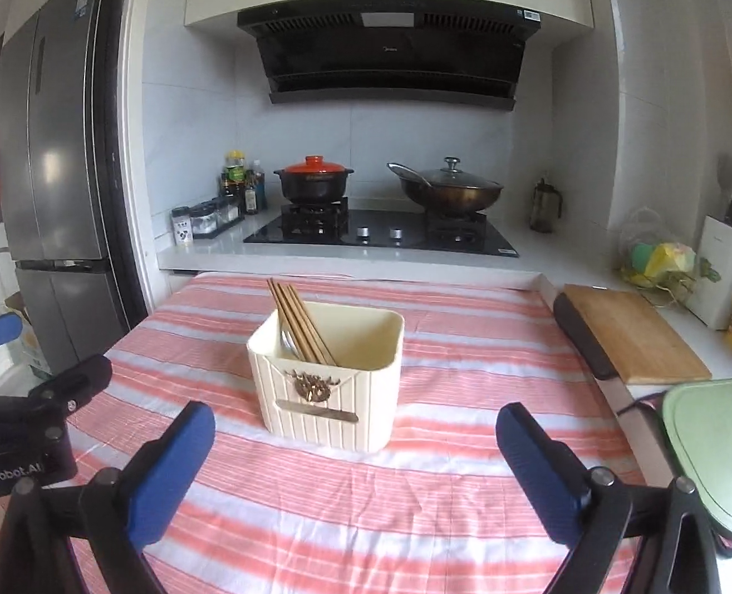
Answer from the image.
A string stretched from pixel x=396, y=504 to pixel x=251, y=171 would measure 1.178 m.
The range from the camera to pixel x=476, y=229 is 0.930 m.
The image puts pixel x=251, y=171 at a depth of 1.152 m.
Seen from the camera, of pixel x=112, y=520 and pixel x=476, y=364 the further one is pixel x=476, y=364.
Relative to the camera, pixel x=401, y=148 sits at a depth of 1.175 m.
In this image, the depth of pixel x=534, y=205 is roughly 1.106 m.
Pixel x=396, y=504 has a depth from the camera of 0.302 m.
